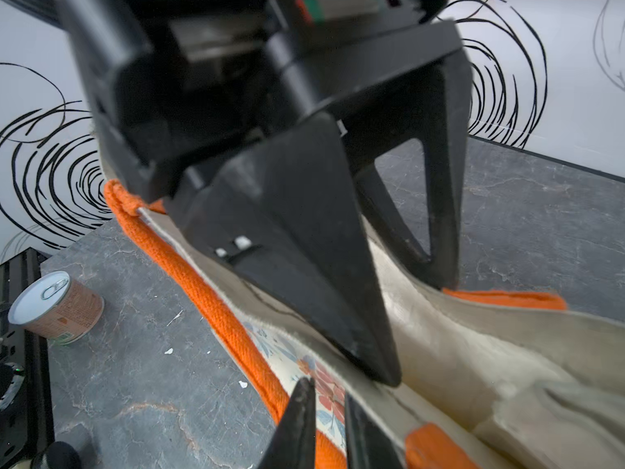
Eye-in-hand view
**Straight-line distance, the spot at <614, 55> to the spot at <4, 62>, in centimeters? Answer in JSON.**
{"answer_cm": 89.3}

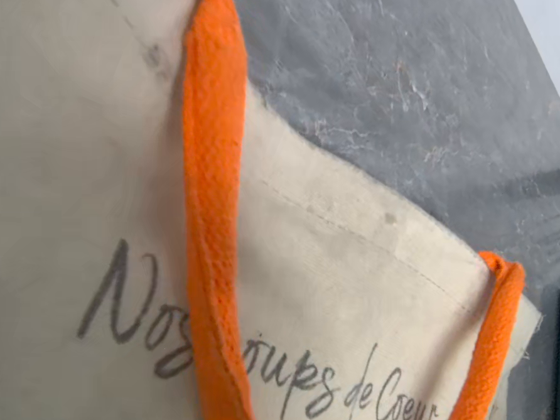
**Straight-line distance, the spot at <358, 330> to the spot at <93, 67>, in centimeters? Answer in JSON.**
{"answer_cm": 11.3}

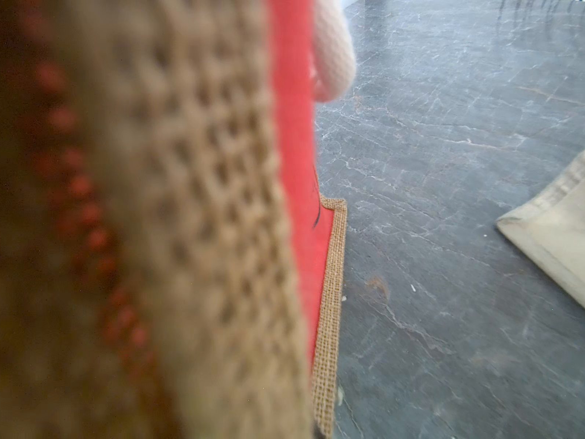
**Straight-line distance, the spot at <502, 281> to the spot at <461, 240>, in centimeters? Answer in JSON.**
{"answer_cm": 3.6}

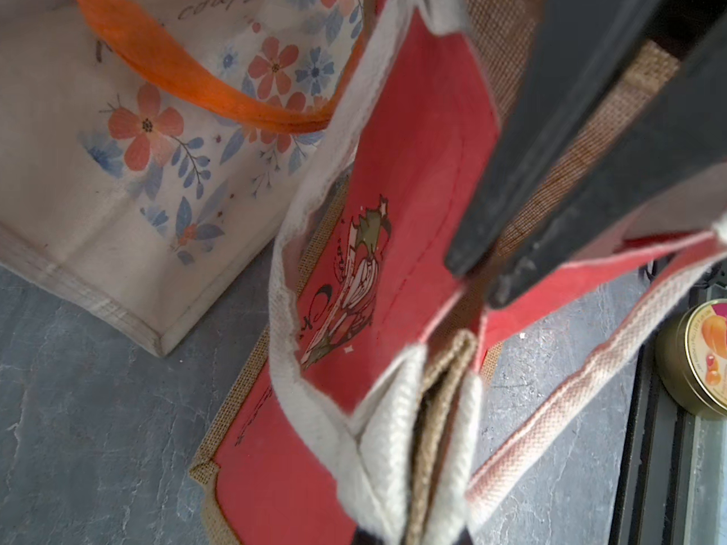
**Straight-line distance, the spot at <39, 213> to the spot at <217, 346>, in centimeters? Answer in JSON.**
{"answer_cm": 14.7}

